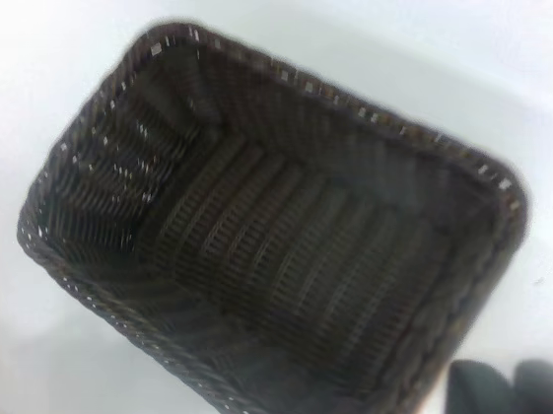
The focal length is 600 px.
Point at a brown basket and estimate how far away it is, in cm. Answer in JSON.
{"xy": [291, 241], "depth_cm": 48.5}
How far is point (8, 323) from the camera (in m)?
0.55
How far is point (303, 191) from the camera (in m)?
0.49
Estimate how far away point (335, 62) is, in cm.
50.6
